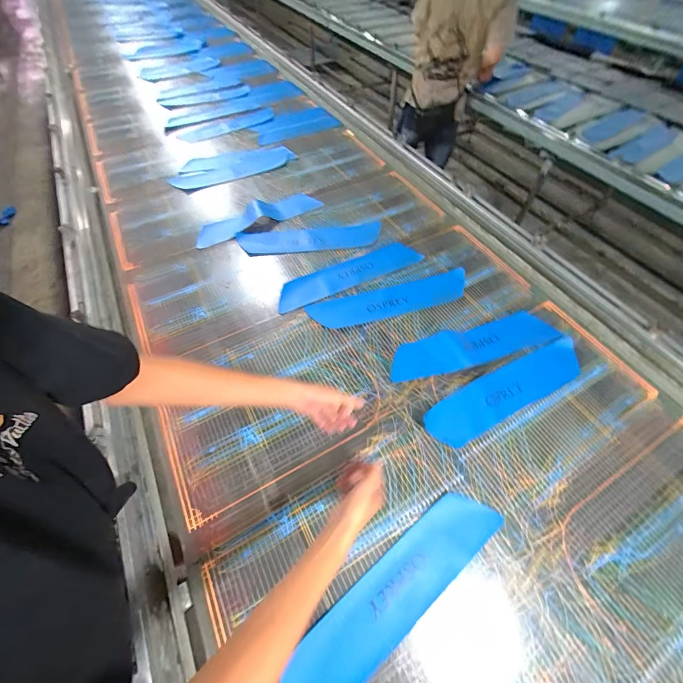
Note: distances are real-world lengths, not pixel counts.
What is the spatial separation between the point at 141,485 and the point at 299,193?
1.012 metres

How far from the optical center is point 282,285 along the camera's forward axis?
2.981 ft

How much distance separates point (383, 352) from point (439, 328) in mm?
180

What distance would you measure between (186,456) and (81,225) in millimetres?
903

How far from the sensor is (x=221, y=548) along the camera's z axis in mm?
572

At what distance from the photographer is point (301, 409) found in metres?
0.569

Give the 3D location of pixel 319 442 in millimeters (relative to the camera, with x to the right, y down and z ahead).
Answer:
(-48, 224, 674)

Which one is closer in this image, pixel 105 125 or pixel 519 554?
pixel 519 554

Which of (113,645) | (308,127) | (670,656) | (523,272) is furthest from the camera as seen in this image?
(308,127)

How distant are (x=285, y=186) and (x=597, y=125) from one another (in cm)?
207.2

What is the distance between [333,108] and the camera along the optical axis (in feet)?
4.766

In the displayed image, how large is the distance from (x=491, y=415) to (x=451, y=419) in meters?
0.097

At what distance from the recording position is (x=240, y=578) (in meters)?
0.550

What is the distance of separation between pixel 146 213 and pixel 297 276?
2.256 feet

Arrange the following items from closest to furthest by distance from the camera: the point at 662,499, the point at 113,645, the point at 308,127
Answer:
the point at 113,645
the point at 662,499
the point at 308,127

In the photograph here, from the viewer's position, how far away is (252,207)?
104.4cm

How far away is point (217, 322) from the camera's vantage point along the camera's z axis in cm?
83.9

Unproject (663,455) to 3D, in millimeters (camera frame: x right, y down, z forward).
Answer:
(711, 252, 674)

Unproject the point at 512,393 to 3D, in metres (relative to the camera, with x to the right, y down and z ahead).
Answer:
(0.417, 0.127, 0.742)

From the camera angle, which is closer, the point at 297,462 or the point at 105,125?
the point at 297,462

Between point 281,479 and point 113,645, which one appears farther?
point 281,479

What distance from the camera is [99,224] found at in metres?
1.045

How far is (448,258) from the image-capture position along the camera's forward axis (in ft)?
3.301
